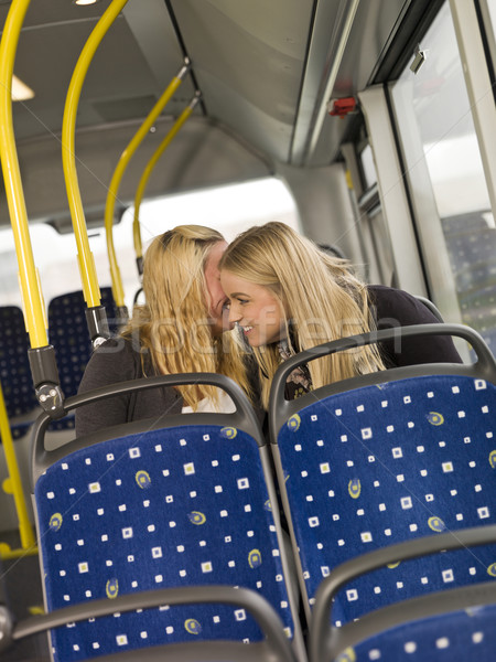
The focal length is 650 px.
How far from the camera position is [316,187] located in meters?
5.04

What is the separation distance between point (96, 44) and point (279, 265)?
95cm

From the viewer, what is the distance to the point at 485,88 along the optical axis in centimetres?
201

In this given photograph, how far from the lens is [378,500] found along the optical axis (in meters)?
1.31

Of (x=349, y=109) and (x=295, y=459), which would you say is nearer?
(x=295, y=459)

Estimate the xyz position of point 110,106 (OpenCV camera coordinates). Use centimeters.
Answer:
(-102, -167, 486)

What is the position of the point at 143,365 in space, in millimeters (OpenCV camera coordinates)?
(-330, 110, 2070)

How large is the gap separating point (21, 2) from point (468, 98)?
1413mm

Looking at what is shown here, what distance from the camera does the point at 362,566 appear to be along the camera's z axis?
0.74 metres

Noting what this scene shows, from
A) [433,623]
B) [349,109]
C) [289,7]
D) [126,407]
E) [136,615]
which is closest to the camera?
[433,623]

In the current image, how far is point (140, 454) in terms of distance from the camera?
51.3 inches

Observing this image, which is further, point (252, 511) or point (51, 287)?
point (51, 287)

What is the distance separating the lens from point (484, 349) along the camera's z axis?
1.31 meters

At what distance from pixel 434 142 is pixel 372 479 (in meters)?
2.10

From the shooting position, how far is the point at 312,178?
5051 mm

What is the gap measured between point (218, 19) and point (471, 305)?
1.73m

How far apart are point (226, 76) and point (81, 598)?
11.0 feet

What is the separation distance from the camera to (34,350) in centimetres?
139

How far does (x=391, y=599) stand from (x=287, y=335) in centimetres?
101

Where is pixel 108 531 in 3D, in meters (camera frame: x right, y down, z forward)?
(-0.28, 0.40, 1.30)

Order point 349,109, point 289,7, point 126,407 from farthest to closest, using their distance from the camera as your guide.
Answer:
1. point 349,109
2. point 289,7
3. point 126,407

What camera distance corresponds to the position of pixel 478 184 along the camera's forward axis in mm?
2430

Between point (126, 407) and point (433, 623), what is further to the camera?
point (126, 407)
